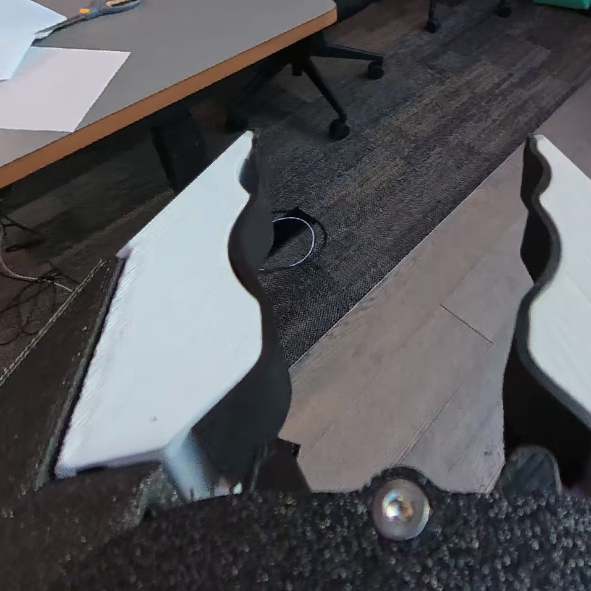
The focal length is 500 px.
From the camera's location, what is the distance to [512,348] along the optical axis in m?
0.074

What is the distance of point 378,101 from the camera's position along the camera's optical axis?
1.794 meters

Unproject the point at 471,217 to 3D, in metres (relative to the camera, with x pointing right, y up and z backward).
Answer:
(0.547, 0.238, -1.448)

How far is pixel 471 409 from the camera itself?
3.839 feet

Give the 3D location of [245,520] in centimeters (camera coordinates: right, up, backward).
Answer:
(-0.4, -2.2, -5.9)

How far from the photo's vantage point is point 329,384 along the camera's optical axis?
125.1 centimetres

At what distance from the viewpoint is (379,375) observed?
124.5cm

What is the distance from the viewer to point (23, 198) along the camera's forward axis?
1703mm

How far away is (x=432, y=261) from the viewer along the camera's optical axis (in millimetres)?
1390

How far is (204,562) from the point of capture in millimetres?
57

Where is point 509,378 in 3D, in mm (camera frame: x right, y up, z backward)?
(34, -13, -76)

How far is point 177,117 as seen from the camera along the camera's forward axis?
3.132 feet
